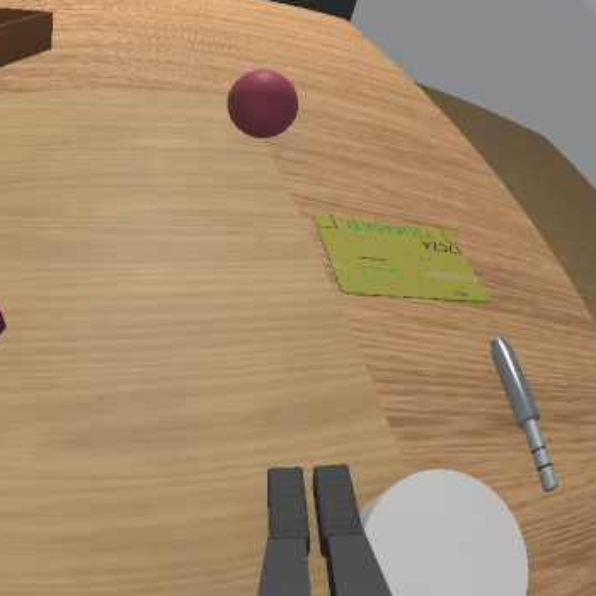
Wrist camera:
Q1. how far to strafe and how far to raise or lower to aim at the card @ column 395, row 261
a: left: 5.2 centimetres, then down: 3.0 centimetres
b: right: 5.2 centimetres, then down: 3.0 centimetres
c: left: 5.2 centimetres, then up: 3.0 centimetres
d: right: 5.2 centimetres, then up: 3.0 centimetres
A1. d

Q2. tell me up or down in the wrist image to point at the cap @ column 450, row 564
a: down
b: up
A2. a

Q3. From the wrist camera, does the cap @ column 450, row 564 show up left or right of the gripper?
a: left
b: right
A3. b

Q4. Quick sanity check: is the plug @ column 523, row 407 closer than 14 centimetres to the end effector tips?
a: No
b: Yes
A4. b

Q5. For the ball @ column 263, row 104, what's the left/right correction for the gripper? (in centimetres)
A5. Left: 1.2 centimetres.

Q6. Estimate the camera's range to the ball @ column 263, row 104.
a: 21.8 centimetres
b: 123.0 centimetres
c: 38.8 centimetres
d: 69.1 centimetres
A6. a

